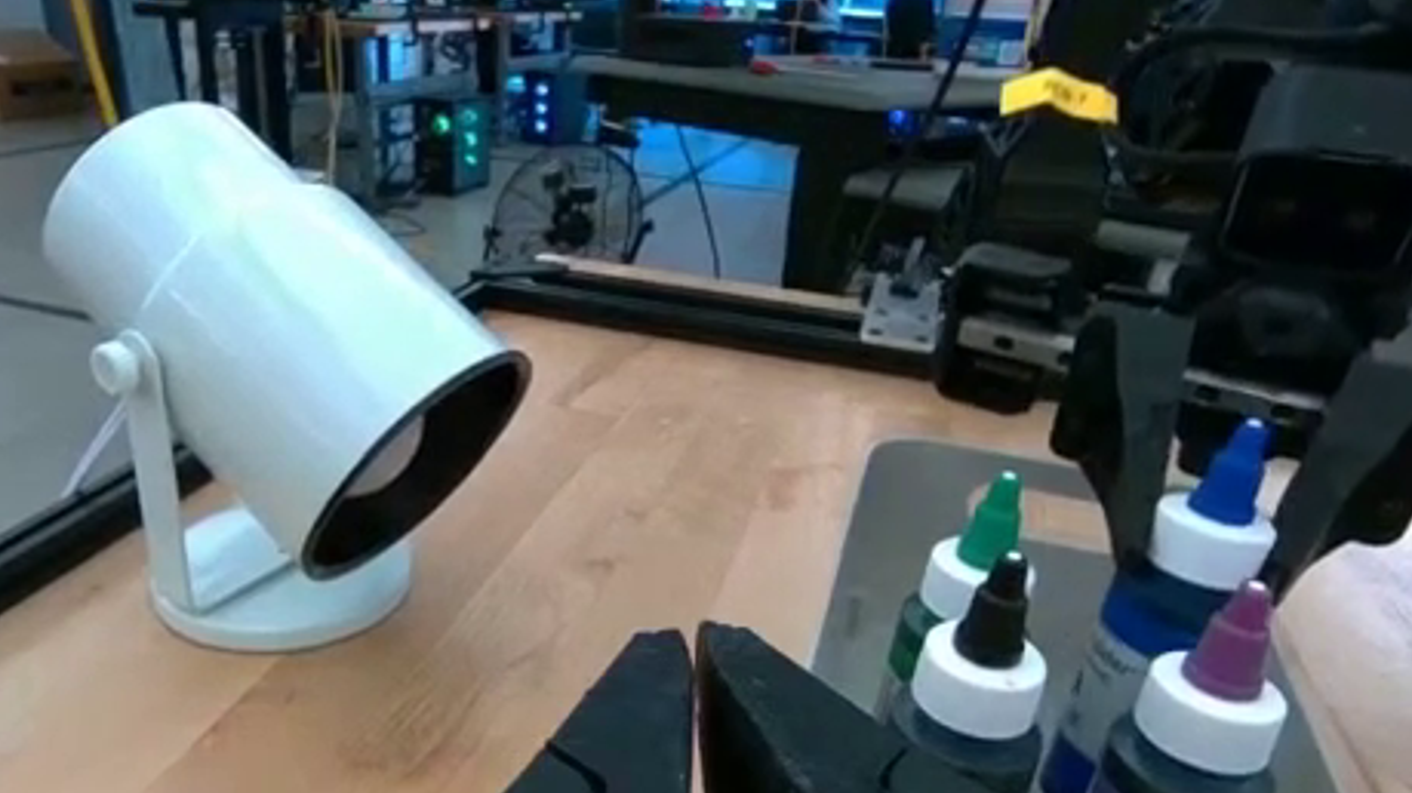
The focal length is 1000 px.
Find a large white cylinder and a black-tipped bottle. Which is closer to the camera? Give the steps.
Large white cylinder: at (346, 388), depth ≈ 31.6 cm
Black-tipped bottle: at (982, 665), depth ≈ 22.9 cm
Comparison: 22.9 < 31.6
Closer to the camera: black-tipped bottle
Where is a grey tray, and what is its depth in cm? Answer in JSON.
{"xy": [921, 477], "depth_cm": 38.6}
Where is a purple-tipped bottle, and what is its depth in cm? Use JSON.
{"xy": [1185, 785], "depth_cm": 22.1}
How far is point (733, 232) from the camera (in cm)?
339.3
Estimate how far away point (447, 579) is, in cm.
42.9
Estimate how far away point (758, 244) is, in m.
3.304
